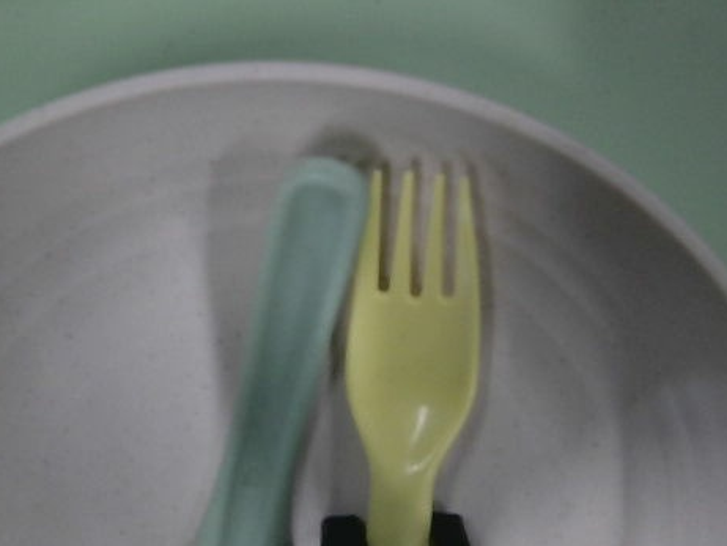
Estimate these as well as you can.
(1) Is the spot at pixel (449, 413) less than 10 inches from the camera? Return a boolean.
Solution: true
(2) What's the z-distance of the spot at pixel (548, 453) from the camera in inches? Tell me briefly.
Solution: 6.0 inches, roughly.
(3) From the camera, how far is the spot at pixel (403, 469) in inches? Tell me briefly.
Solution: Somewhere near 5.5 inches.
